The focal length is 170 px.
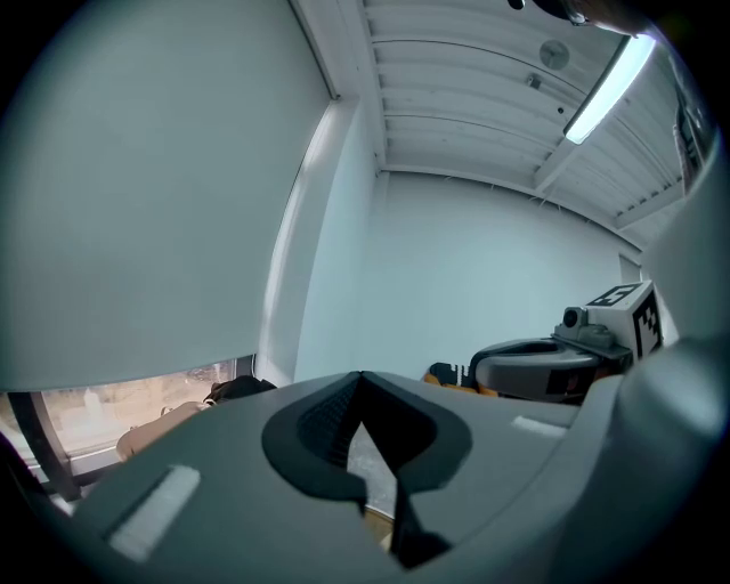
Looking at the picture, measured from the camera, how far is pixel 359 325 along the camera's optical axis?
5.568 feet

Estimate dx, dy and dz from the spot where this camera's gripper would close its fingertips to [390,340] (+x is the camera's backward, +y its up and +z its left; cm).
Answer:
(-153.4, -44.2, -23.8)

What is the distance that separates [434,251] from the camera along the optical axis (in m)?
1.657

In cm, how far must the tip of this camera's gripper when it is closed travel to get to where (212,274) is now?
63.2

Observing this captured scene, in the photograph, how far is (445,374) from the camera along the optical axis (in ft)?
4.693

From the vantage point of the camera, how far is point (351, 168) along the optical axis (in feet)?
3.231

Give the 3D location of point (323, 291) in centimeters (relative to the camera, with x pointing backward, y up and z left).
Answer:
(-88.6, -0.6, 22.2)

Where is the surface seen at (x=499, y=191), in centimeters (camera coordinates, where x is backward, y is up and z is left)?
(-158.9, 119.5, -160.2)

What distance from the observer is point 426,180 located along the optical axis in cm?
173.6

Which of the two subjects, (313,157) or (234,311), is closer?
(234,311)

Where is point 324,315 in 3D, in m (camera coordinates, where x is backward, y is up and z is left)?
(-0.938, -0.141, 0.229)

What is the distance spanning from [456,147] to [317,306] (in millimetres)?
2044

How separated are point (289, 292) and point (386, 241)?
49.27 inches

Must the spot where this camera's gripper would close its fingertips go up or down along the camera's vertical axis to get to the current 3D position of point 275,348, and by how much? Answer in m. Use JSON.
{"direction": "down", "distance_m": 0.220}

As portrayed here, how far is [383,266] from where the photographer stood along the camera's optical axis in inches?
67.56

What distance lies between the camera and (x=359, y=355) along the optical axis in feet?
5.497

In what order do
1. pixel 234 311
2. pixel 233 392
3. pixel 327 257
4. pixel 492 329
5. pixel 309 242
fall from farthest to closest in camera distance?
pixel 492 329 → pixel 327 257 → pixel 309 242 → pixel 234 311 → pixel 233 392

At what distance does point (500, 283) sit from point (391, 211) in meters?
1.388

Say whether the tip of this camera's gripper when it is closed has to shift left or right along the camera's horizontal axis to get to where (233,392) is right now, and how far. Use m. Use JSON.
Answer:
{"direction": "left", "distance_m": 0.464}

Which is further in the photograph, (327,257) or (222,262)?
(327,257)

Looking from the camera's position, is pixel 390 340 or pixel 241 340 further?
pixel 390 340

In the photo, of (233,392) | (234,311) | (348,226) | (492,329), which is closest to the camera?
(233,392)

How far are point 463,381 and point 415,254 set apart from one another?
4.318 ft

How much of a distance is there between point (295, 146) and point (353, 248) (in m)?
0.780

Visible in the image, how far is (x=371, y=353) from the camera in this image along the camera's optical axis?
1.661 m

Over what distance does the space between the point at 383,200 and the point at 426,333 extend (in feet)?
4.895

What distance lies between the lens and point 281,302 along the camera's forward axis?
2.456 feet
